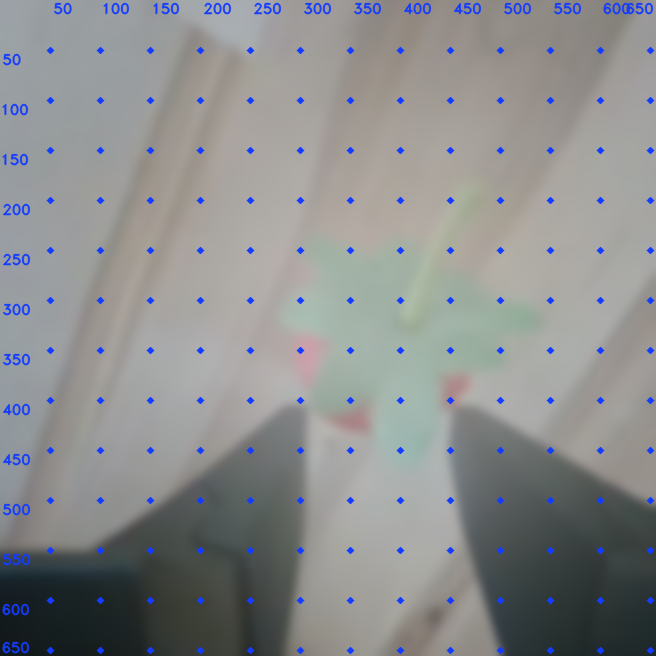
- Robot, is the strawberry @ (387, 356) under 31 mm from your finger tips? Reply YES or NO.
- YES.
